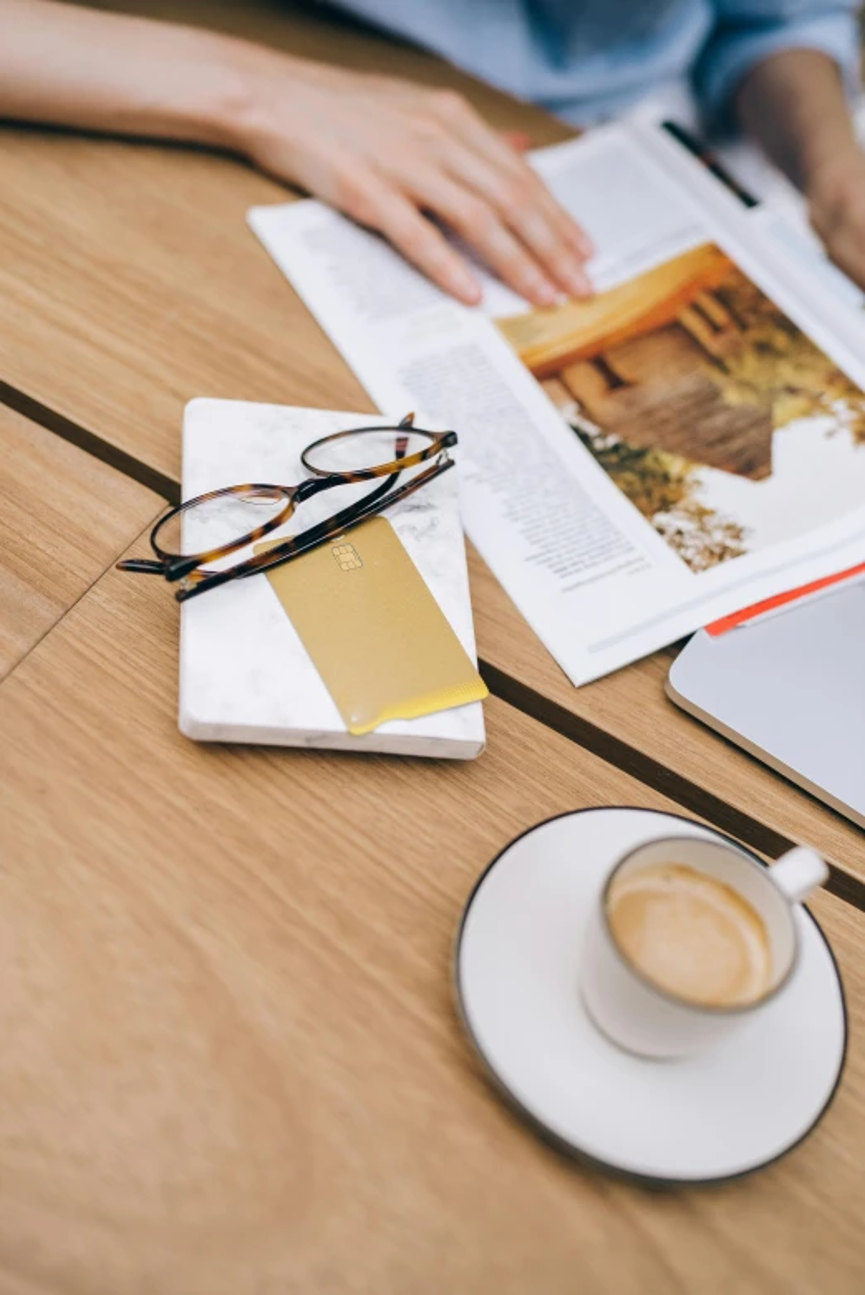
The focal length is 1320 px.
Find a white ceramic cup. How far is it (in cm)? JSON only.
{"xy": [663, 1009], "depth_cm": 39.9}
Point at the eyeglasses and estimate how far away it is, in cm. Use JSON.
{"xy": [277, 504], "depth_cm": 52.9}
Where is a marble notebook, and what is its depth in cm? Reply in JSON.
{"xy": [256, 625], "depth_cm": 48.6}
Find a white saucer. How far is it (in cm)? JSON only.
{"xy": [589, 1067], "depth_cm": 42.6}
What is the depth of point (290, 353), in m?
0.610
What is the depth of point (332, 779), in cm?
48.0
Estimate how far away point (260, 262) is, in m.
0.645
